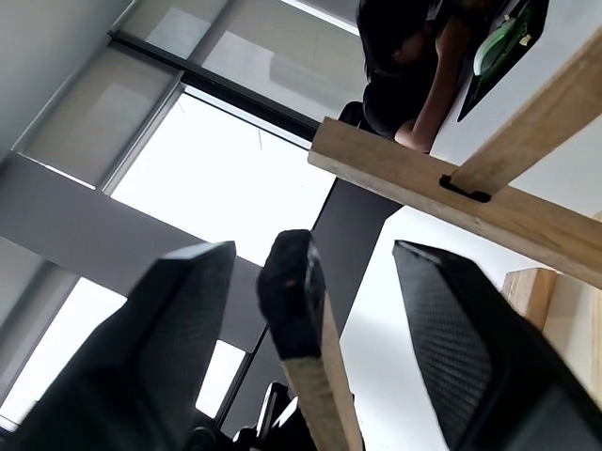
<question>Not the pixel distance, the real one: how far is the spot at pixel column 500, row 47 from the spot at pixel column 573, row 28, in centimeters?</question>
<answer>~27.2 centimeters.</answer>
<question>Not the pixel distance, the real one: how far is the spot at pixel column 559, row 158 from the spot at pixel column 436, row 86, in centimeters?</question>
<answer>~67.5 centimeters.</answer>
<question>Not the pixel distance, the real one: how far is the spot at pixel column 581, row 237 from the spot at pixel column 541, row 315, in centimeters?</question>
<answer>~10.1 centimeters.</answer>
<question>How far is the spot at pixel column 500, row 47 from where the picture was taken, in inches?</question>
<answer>~24.4 inches.</answer>
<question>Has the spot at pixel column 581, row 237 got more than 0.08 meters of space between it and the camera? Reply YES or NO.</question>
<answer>YES.</answer>
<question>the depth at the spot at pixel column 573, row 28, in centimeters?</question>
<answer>~38.3 centimeters.</answer>
